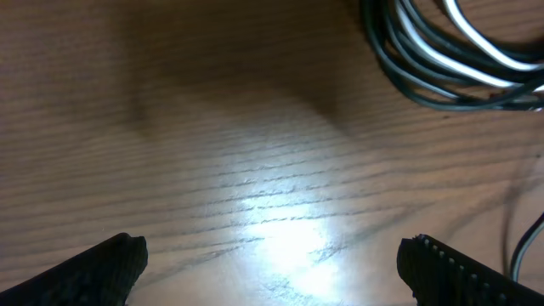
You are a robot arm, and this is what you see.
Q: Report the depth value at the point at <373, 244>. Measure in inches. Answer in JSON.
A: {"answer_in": 6.7}
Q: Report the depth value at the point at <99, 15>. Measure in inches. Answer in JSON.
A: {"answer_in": 4.9}
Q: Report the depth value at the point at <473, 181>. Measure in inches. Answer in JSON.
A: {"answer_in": 6.4}
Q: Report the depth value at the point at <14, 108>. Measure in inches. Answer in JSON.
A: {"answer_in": 5.2}
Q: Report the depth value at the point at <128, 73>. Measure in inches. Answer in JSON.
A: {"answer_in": 5.2}
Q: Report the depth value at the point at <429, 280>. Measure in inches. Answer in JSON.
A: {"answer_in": 3.0}
